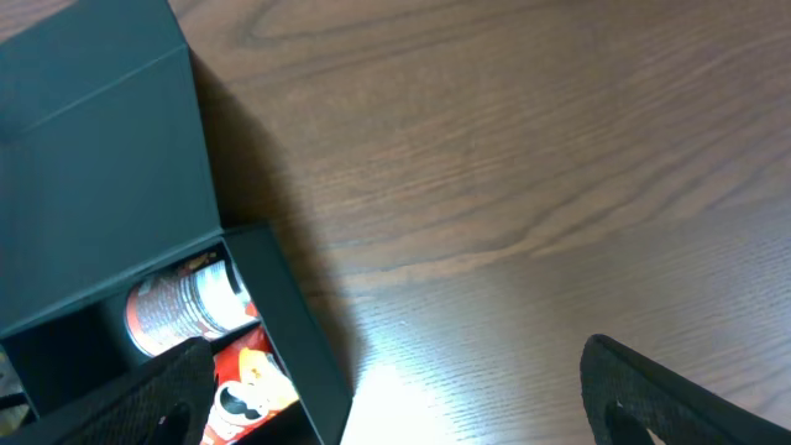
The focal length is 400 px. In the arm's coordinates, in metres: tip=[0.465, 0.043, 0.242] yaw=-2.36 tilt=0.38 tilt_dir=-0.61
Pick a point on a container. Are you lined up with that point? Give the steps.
Container: at (100, 161)
Spot straight below the gripper: (413, 245)
Gap right in the image ≈ -0.255 m
Gap up in the image ≈ 0.070 m
Image right, in the arm's axes = (cos(yaw), sin(yaw)) = (cos(-2.36), sin(-2.36)) = (-0.710, -0.704)
Image up, in the arm's axes = (-sin(yaw), cos(yaw)) = (0.704, -0.710)
Move = gap right × image right + gap up × image up = -0.255 × (-0.710, -0.704) + 0.070 × (0.704, -0.710) = (0.230, 0.130) m
New position = tip + move = (0.465, 0.043) + (0.230, 0.130) = (0.695, 0.173) m
Length of the move = √(0.230² + 0.130²) = 0.264 m
Lined up (within 0.02 m)? 0.264 ≥ 0.02, so no
